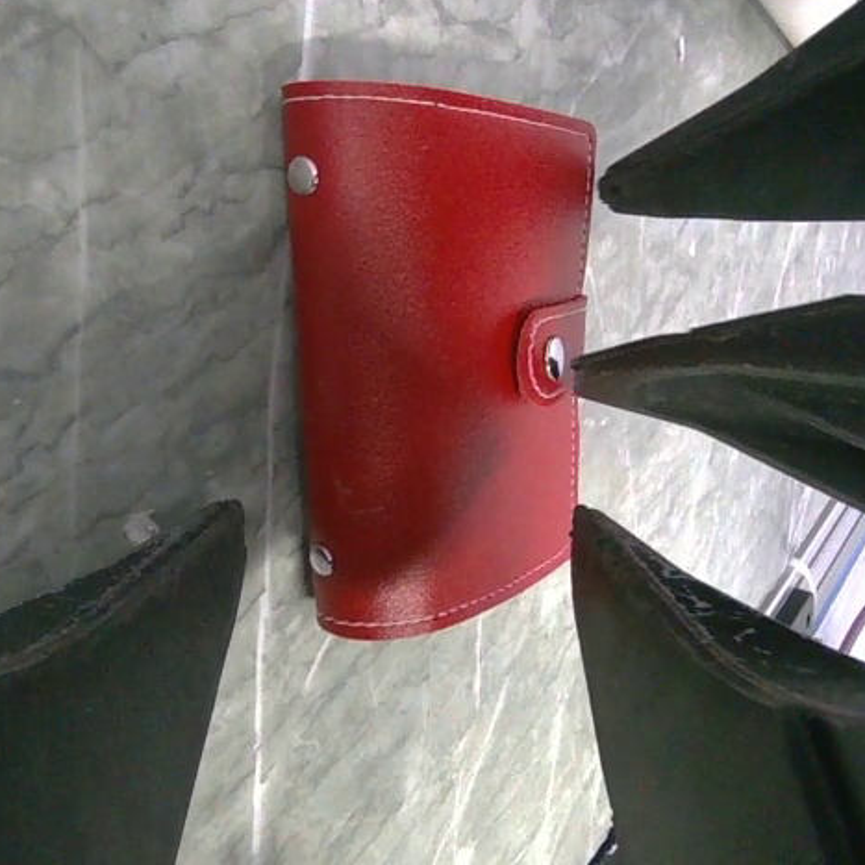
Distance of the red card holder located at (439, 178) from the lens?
approx. 147 millimetres

